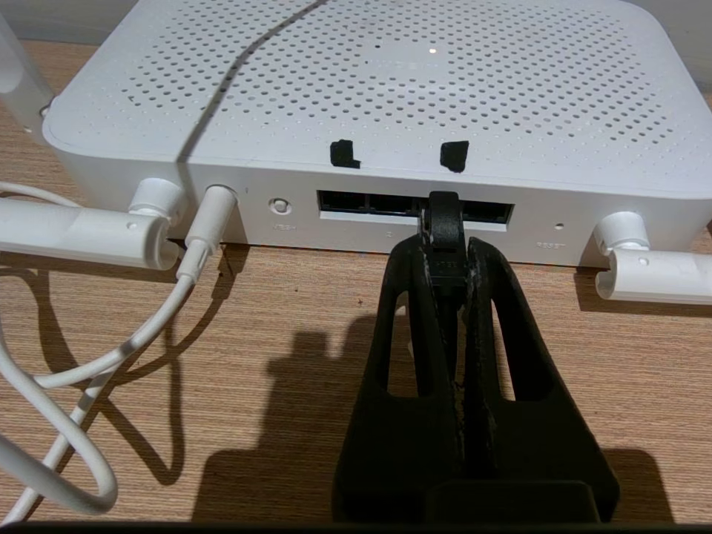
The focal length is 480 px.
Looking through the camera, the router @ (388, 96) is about 161 mm away.
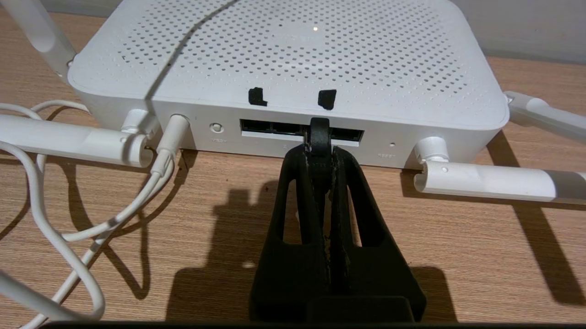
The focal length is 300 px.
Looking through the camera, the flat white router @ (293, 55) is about 156 mm away.
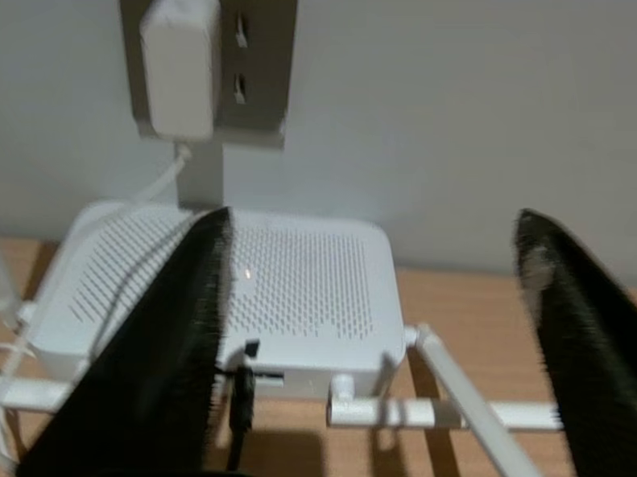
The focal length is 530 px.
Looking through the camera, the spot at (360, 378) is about 283 mm away.
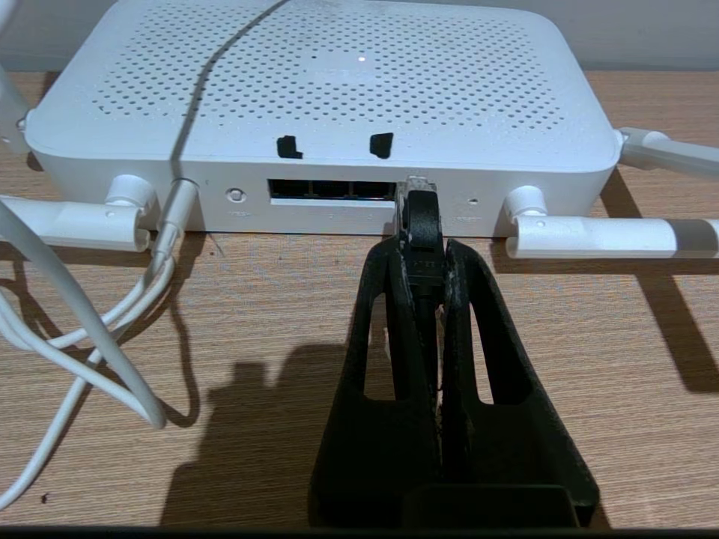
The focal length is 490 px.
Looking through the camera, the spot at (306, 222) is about 200 mm away.
